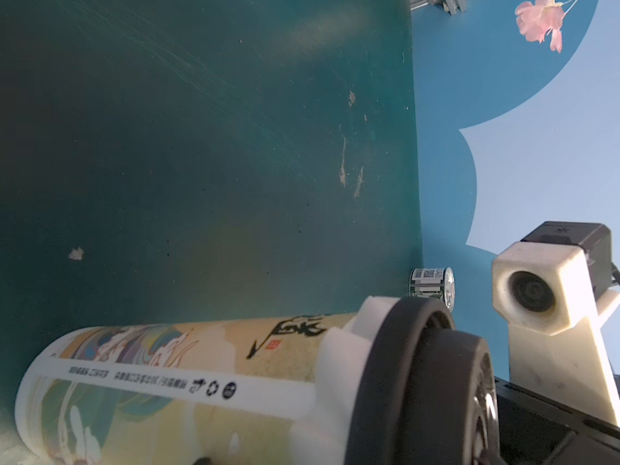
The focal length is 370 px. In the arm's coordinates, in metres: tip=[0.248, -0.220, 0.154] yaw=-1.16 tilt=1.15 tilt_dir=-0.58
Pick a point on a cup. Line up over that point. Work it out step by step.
Cup: at (164, 408)
Where the gripper would land: (57, 368)
Error right in the picture ≈ -0.017 m (measured parallel to the ground, though from here the point appears right of the landing spot)
Error up in the picture ≈ 0.006 m (measured parallel to the ground, though from here the point appears below the landing spot)
Picture right, in the arm's axes = (cos(yaw), sin(yaw)) = (cos(-1.16), sin(-1.16)) = (0.399, -0.917)
Picture up, in the arm's axes = (-sin(yaw), cos(yaw)) = (0.917, 0.399)
Move = error right × picture right + error up × picture up = -0.017 × (0.399, -0.917) + 0.006 × (0.917, 0.399) = (-0.001, 0.018) m
New position = tip + move = (0.248, -0.220) + (-0.001, 0.018) = (0.247, -0.202) m
Length of the move = √((-0.001)² + 0.018²) = 0.018 m
Lined up before moving (within 0.02 m)? 0.018 < 0.02, so yes
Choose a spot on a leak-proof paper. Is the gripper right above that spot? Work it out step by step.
Leak-proof paper: at (337, 356)
Where the gripper would land: (57, 368)
Error right in the picture ≈ -0.009 m (measured parallel to the ground, though from here the point appears right of the landing spot)
Error up in the picture ≈ 0.024 m
Picture right, in the arm's axes = (cos(yaw), sin(yaw)) = (cos(-1.16), sin(-1.16)) = (0.399, -0.917)
Picture up, in the arm's axes = (-sin(yaw), cos(yaw)) = (0.917, 0.399)
Move = error right × picture right + error up × picture up = -0.009 × (0.399, -0.917) + 0.024 × (0.917, 0.399) = (0.018, 0.018) m
New position = tip + move = (0.248, -0.220) + (0.018, 0.018) = (0.266, -0.202) m
Length of the move = √(0.018² + 0.018²) = 0.025 m
Lined up (within 0.02 m)? 0.025 ≥ 0.02, so no
